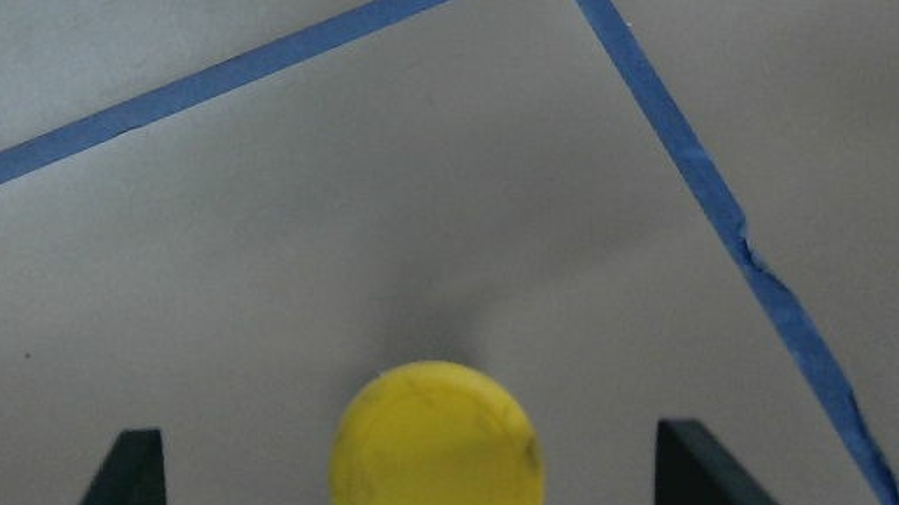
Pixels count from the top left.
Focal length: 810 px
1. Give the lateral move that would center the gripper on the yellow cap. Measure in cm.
right 0.5 centimeters
